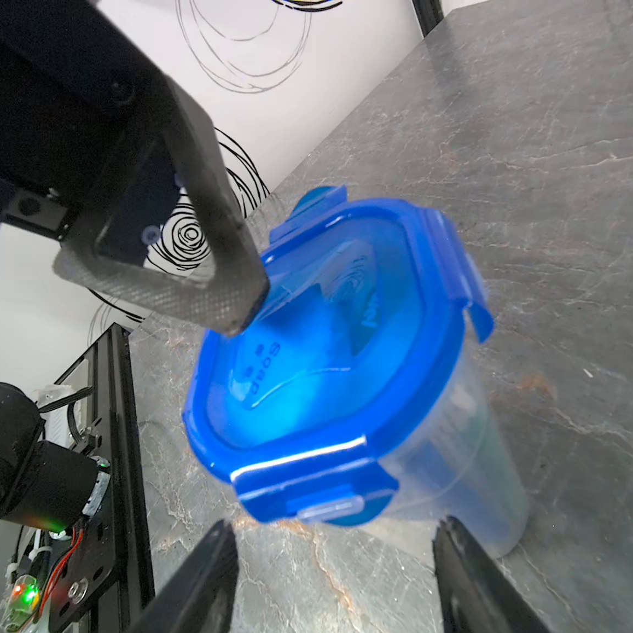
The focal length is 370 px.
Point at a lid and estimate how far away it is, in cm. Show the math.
Pixel: (334, 351)
Opposite edges: (244, 506), (423, 208)
Span in pixels = √((423 - 244)² + (506 - 208)²) = 348 px
True span ≈ 8.2 cm
Depth = focal length × true span / span in pixels = 370 × 8.2 / 348 = 8.7 cm
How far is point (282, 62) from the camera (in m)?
0.572
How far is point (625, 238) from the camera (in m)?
0.223
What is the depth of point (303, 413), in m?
0.082
